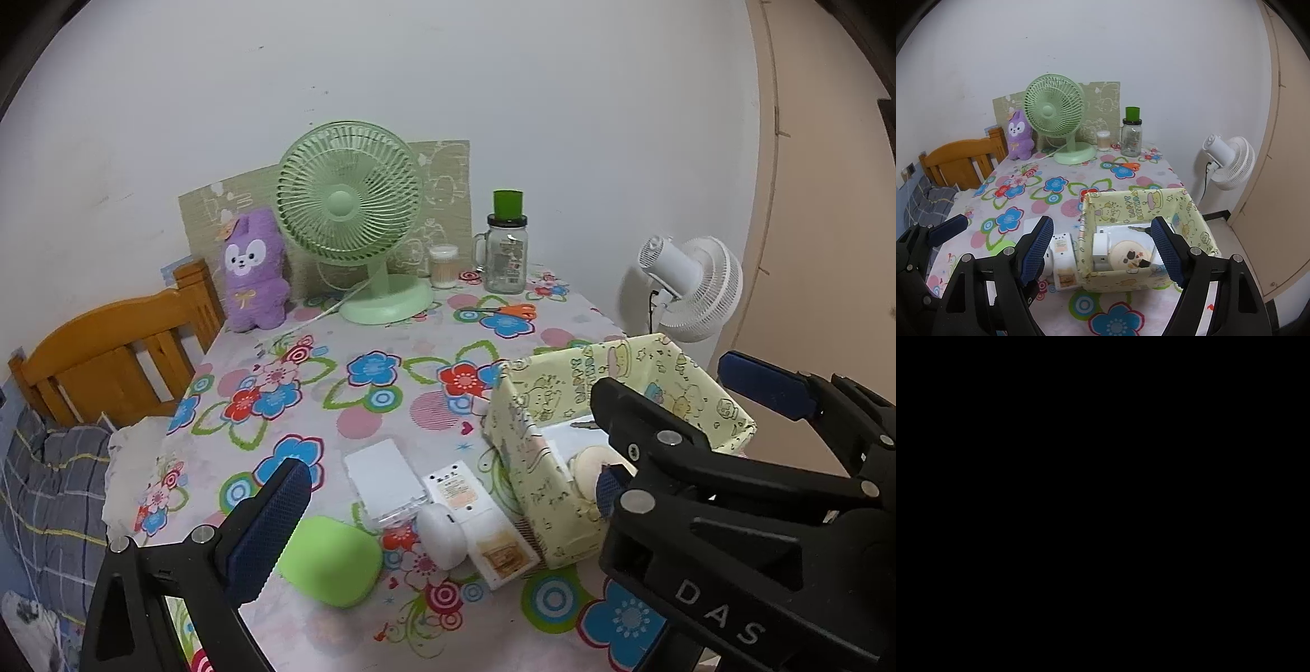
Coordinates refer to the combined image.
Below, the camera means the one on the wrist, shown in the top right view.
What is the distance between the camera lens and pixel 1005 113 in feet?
2.003

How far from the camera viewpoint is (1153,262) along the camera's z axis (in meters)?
0.226

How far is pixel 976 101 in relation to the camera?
548mm

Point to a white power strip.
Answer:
[1061, 256]

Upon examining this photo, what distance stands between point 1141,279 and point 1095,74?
0.676 m

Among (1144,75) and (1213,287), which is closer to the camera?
(1213,287)

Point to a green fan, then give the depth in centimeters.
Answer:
(1058, 117), 43.9 centimeters

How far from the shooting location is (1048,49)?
1.546 feet

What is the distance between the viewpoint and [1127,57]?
513 mm

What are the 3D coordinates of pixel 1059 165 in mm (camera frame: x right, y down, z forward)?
(-155, -45, 578)

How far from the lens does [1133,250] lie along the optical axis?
25.8cm

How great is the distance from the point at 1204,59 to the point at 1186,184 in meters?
0.727

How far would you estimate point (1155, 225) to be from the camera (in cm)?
10.9

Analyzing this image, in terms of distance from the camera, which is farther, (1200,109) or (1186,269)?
(1200,109)

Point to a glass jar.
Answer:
(1132, 139)

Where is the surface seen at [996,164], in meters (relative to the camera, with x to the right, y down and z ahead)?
(-0.585, -0.072, 0.746)

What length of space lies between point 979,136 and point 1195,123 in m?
1.136

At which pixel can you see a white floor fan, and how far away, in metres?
(1230, 163), 0.562 metres

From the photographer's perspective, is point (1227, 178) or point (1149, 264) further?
point (1227, 178)

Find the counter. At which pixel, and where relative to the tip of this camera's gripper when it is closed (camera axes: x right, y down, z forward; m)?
[1061,201], offset (-0.107, 0.030, 0.283)

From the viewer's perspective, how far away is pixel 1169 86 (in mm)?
578

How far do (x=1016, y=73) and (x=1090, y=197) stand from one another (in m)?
0.647

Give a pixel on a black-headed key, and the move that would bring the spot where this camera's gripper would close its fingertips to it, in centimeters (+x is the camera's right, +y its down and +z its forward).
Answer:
(1144, 230), offset (8.8, 7.4, 18.3)
